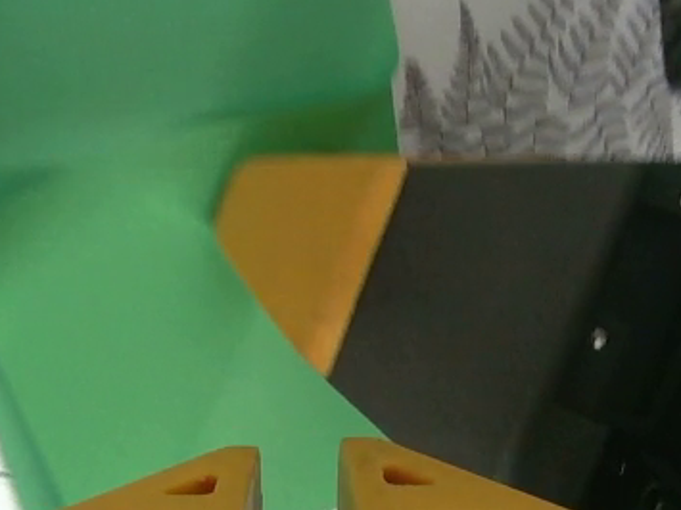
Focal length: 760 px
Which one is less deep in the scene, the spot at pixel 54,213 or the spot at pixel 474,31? spot at pixel 54,213
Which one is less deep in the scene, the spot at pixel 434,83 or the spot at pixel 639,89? spot at pixel 434,83
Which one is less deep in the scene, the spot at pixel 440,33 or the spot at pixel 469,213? spot at pixel 469,213
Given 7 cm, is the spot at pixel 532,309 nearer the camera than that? nope
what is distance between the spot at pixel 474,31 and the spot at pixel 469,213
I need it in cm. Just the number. 7.4
